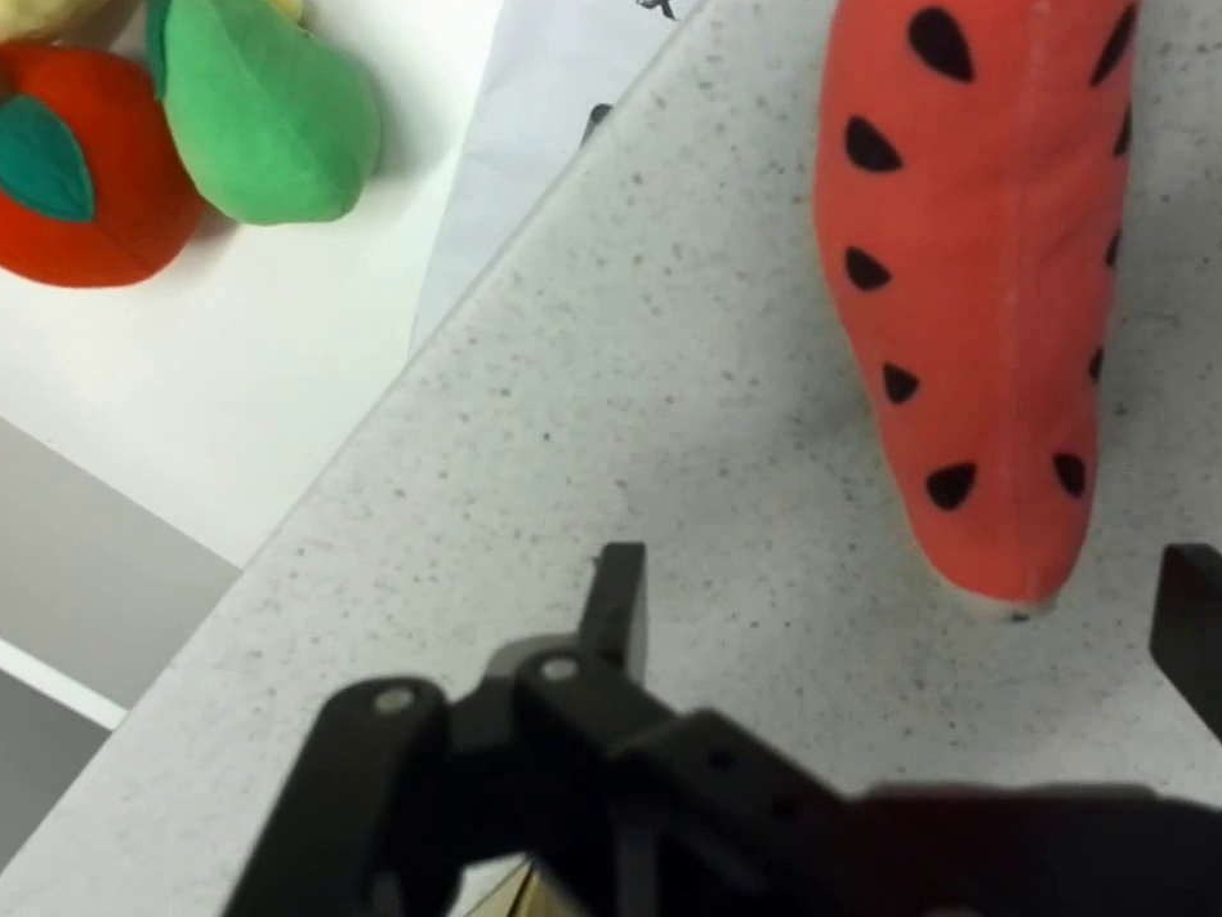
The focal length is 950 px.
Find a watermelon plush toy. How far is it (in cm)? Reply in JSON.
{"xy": [971, 179], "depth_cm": 14.1}
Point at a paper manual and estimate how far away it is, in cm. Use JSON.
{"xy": [581, 35], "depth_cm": 32.4}
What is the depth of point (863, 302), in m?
0.167
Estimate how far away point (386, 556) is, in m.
0.237
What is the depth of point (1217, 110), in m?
0.183
